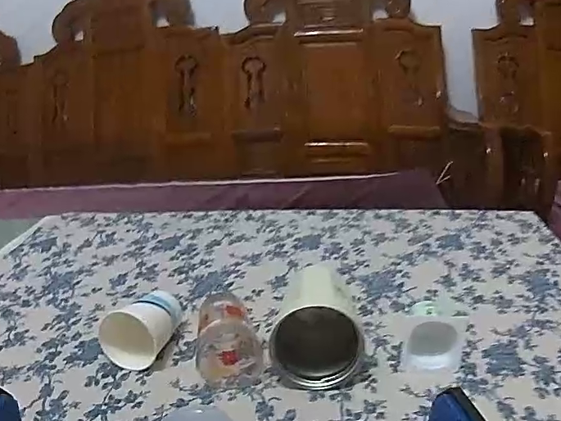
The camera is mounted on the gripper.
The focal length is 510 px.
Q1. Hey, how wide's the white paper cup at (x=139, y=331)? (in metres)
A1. I'd estimate 0.063 metres.

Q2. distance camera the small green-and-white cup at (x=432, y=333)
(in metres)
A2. Looks like 0.463 metres.

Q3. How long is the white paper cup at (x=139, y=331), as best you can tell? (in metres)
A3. It's 0.099 metres long.

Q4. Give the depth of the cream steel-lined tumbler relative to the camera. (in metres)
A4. About 0.489 metres.

